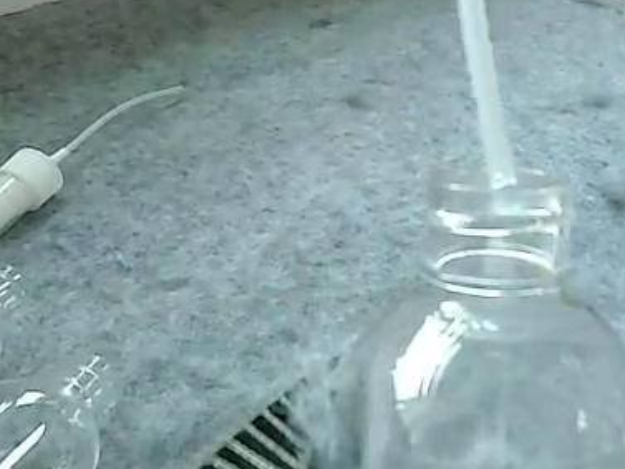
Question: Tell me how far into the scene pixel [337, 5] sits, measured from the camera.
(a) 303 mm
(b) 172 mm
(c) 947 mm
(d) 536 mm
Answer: d

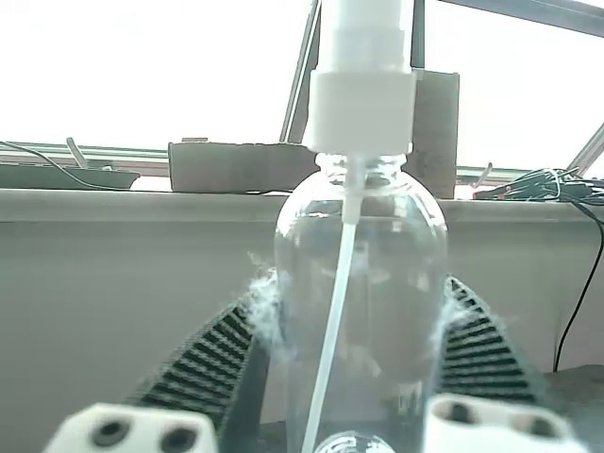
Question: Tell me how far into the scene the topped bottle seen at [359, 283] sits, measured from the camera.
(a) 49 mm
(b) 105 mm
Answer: b

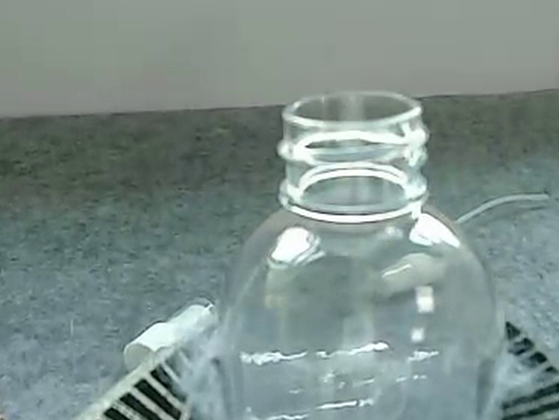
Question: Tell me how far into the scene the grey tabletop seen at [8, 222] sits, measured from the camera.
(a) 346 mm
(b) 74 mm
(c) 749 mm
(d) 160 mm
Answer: a

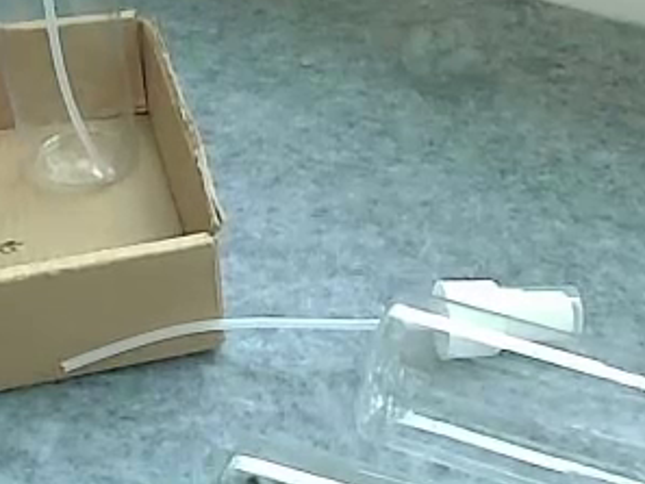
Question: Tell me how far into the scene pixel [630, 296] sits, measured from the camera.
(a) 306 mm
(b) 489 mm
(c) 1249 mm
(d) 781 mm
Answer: a

